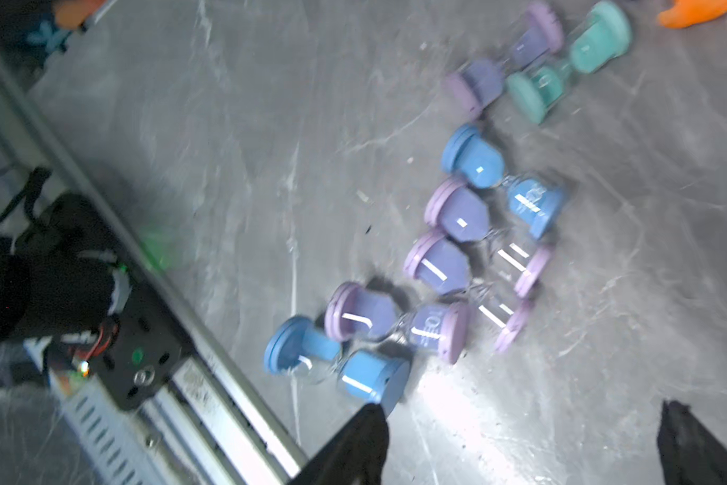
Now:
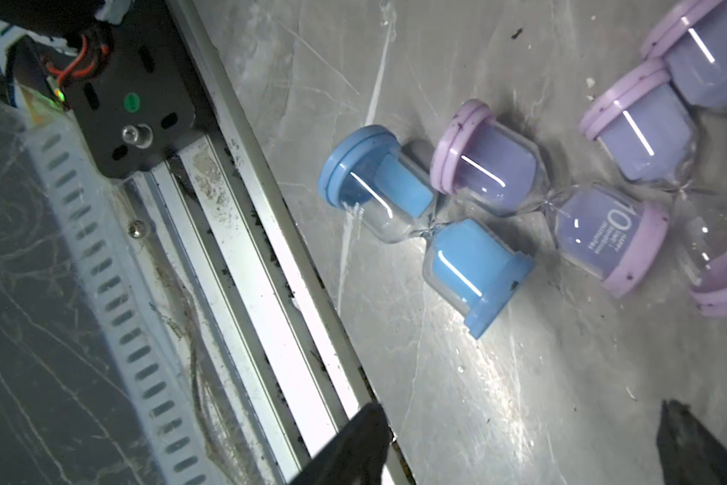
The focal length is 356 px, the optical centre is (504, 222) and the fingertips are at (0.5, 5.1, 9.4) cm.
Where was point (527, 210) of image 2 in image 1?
[393, 332]
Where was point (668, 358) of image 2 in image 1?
[508, 389]
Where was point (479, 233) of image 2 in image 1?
[366, 355]
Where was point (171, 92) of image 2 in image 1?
[163, 339]
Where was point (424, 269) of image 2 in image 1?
[339, 390]
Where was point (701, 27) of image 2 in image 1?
[447, 204]
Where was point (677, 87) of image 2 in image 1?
[450, 235]
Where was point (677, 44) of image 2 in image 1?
[438, 218]
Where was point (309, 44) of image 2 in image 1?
[246, 277]
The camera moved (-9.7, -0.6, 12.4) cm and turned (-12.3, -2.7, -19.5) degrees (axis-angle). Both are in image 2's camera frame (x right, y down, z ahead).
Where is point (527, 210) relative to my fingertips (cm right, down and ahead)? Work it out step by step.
In image 1: (393, 332)
Lens distortion: small
With the camera's turn undone = (393, 332) rotated by (12.3, 2.7, 19.5) degrees = (398, 215)
Shift in x = 398 - 527 = -129 px
Pixels from centre = 398 - 504 = -106 px
Depth = (focal length × move right - pixels from centre × move ahead) / shift = (356 × (-9.7) - (-106) × 12.4) / (-129) = (-3453.2 - (-1314.4)) / (-129) = -2138.8 / (-129) = 16.6 cm
Right of the camera = (x - centre x) × depth / focal length = (527 - 504) × 16.6 / 356 = 1.1 cm
Down from the camera = (y - centre y) × depth / focal length = (210 - 222) × 16.6 / 356 = -0.6 cm
From the fingertips = (right, down, depth) - fingertips = (1.1, -0.6, 16.6) - (0.5, 5.1, 9.4) = (0.6, -5.7, 7.2) cm
Between the fingers? no
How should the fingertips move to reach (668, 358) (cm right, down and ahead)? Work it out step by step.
In image 1: (508, 389)
Lens distortion: small
With the camera's turn undone = (508, 389) rotated by (12.3, 2.7, 19.5) degrees = (484, 299)
Shift in x = 484 - 668 = -184 px
Pixels from centre = 484 - 504 = -20 px
Depth = (focal length × move right - pixels from centre × move ahead) / shift = (356 × (-9.7) - (-20) × 12.4) / (-184) = (-3453.2 - (-248)) / (-184) = -3205.2 / (-184) = 17.4 cm
Right of the camera ≈ 8.0 cm
Down from the camera ≈ 6.2 cm
From the fingertips = (right, down, depth) - fingertips = (8.0, 6.2, 17.4) - (0.5, 5.1, 9.4) = (7.5, 1.1, 8.0) cm
Between the fingers? no
